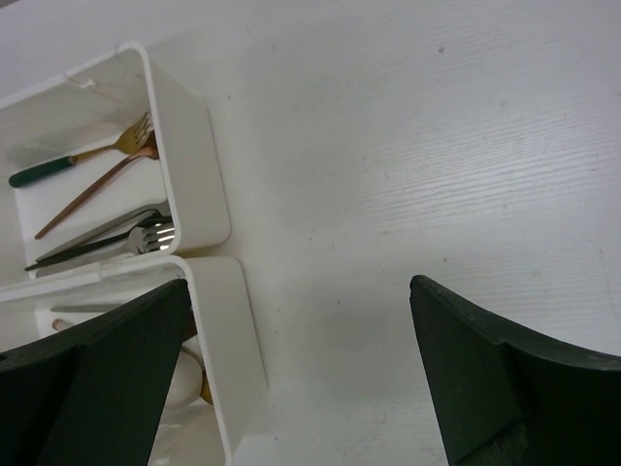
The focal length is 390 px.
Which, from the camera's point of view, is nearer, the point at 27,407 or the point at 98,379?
the point at 27,407

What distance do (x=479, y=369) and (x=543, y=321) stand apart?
21.5 centimetres

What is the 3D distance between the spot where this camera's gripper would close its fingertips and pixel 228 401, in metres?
0.134

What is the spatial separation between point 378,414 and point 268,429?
3.80 inches

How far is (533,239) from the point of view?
26.3 centimetres

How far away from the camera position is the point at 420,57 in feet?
0.928

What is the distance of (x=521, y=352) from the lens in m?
0.073

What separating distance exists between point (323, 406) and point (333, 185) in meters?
0.177

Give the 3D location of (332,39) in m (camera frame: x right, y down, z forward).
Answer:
(0.016, -0.156, 0.302)

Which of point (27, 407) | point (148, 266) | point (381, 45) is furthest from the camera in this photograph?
point (381, 45)

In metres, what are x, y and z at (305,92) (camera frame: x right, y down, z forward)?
(-0.006, -0.116, 0.309)

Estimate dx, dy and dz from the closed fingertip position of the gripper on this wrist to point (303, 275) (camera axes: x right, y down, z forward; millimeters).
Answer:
(-2, 13, 163)

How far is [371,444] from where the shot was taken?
0.298m

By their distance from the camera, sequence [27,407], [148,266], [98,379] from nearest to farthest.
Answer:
[27,407]
[98,379]
[148,266]

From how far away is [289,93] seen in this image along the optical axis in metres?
0.313

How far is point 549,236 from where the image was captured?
260 millimetres

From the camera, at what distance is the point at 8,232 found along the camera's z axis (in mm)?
384

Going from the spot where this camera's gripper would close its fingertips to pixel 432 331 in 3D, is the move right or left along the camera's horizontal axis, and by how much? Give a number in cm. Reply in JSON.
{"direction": "right", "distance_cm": 4.3}

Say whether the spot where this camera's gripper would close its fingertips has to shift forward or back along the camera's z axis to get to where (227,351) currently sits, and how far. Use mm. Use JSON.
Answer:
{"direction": "forward", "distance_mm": 106}

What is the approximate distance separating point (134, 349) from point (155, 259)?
0.146m

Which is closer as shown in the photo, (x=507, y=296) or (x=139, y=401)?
(x=139, y=401)

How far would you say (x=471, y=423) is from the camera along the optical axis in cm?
9.3

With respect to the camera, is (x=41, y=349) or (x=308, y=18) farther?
(x=308, y=18)

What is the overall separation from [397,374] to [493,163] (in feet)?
0.559

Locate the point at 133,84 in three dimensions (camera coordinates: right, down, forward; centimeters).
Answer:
(-13.5, -11.4, 28.6)

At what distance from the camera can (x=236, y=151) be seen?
32.7 centimetres

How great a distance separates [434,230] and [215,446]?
0.715ft
